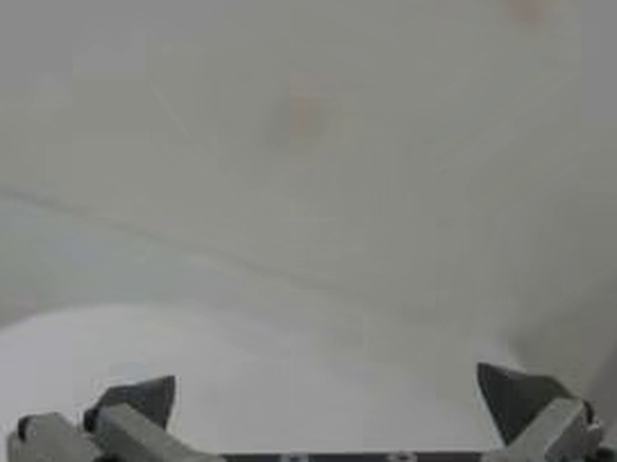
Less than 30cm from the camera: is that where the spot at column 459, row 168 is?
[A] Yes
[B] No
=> [B]
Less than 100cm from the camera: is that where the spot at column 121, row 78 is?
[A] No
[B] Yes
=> [B]
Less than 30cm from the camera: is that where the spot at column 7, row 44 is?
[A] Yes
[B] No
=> [B]
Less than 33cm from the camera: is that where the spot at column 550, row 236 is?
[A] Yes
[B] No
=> [B]
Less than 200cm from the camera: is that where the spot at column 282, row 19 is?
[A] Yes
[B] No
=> [A]
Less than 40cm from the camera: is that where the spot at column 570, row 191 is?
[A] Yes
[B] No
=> [B]
